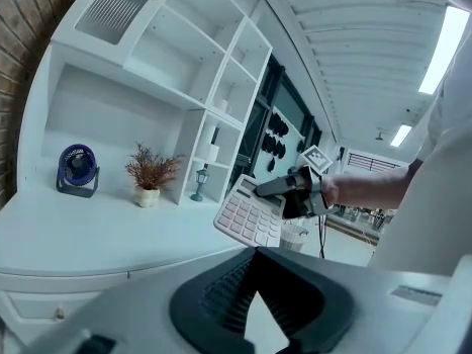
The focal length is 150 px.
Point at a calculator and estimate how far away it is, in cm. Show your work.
Location: (248, 213)
Opposite edges: (226, 198), (281, 230)
Apparent span = √((281 − 226)² + (230 − 198)²) = 64 px
True span ≈ 12.1 cm
Depth = focal length × true span ÷ apparent span = 150 × 12.1 ÷ 64 = 28.4 cm
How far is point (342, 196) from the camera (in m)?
0.336
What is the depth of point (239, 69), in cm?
79.0
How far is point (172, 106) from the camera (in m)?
0.805
